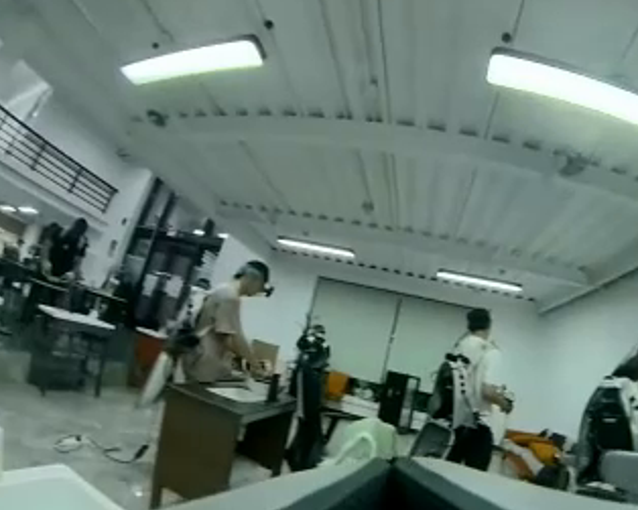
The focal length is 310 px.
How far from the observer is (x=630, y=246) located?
225.9cm

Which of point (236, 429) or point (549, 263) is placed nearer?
point (236, 429)

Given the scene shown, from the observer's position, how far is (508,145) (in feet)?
6.46

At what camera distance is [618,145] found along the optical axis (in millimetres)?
1481

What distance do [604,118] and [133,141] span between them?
4406mm

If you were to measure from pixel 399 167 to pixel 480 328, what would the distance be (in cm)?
162.3

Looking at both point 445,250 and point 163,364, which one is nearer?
point 163,364

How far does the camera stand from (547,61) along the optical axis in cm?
108.1

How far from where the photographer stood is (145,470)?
5.997 feet

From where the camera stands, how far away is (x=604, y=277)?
8.810ft

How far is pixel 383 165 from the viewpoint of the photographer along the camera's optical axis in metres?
2.86

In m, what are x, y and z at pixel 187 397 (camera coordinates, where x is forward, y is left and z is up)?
(1.494, 0.709, -0.706)

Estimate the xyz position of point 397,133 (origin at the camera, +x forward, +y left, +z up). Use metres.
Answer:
(2.267, -0.558, 0.941)

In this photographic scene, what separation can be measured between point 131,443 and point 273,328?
327.2 centimetres

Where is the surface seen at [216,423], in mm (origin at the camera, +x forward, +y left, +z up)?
(1424, 552, -822)

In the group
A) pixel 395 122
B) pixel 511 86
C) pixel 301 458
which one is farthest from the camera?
pixel 395 122

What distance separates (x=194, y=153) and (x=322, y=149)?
5.516 ft

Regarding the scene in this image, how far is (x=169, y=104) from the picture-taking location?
9.592ft

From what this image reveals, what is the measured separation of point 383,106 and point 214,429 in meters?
2.32

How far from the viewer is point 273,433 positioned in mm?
1952

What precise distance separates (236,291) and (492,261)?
123.67 inches

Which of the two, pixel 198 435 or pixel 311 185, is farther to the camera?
pixel 311 185

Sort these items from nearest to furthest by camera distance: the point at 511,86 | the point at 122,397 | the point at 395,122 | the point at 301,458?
the point at 511,86, the point at 301,458, the point at 395,122, the point at 122,397
